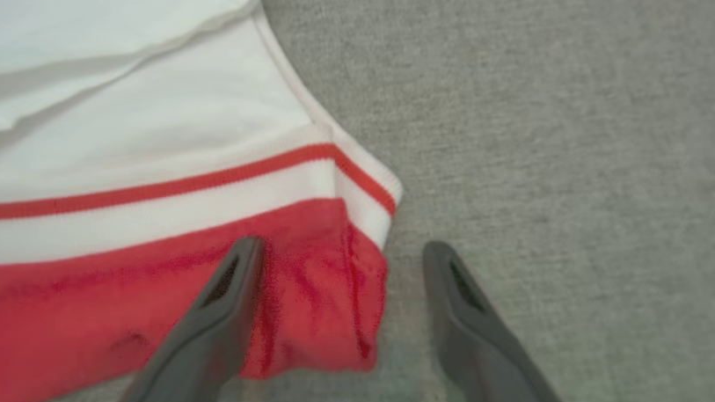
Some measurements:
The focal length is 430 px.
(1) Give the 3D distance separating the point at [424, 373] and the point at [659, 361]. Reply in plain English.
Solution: The straight-line distance between the point at [424, 373] and the point at [659, 361] is 1.9 inches.
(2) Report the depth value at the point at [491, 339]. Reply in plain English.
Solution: The image puts the point at [491, 339] at a depth of 3.1 inches.
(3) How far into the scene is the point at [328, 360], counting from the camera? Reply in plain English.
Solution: The point at [328, 360] sits 3.5 inches from the camera.
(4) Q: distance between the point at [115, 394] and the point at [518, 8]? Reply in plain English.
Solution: The real-world distance between the point at [115, 394] and the point at [518, 8] is approximately 5.6 inches.
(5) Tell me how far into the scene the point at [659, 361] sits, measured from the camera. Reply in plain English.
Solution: The point at [659, 361] is at a depth of 3.4 inches.
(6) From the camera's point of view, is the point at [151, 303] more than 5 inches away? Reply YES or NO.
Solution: NO
